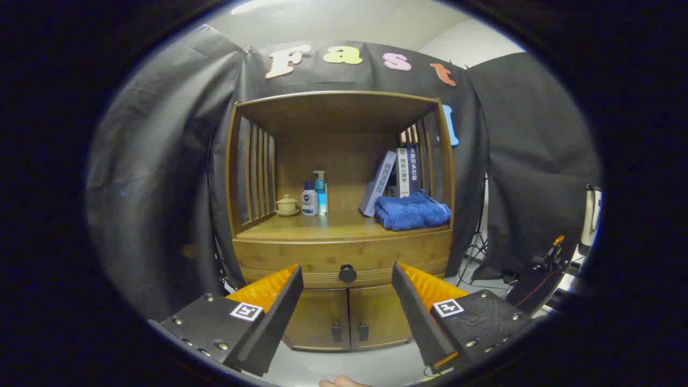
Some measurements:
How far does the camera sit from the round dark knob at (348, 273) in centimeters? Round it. 33
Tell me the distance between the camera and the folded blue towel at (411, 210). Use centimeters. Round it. 38
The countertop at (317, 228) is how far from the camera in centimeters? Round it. 44
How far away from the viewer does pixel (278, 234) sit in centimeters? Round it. 38
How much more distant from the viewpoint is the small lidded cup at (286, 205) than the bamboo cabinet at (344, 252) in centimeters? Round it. 25
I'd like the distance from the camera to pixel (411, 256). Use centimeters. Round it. 37
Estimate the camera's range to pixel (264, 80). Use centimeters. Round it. 64
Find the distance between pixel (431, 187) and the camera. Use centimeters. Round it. 48
